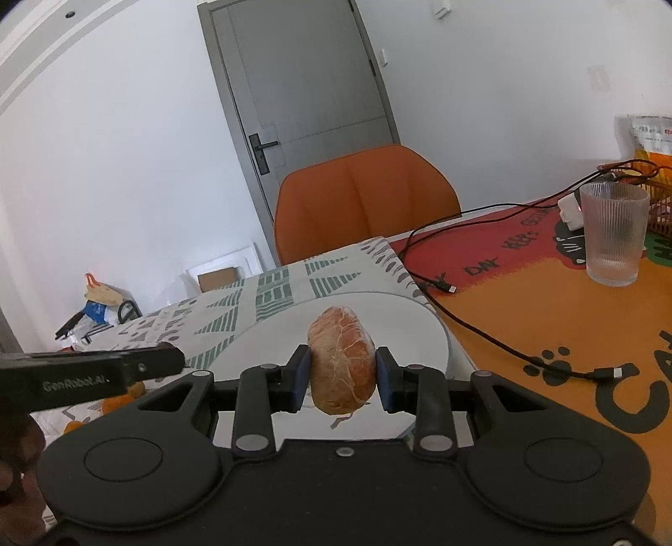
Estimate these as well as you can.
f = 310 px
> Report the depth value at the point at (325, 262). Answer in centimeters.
That's 53.4 centimeters.
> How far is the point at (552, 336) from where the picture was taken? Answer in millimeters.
Around 232 millimeters.
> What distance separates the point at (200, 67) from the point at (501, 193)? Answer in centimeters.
167.2 centimeters or so.
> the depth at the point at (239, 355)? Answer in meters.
0.284 meters from the camera.
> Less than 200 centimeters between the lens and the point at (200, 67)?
Yes.
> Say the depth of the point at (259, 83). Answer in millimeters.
Depth: 1439 millimeters.
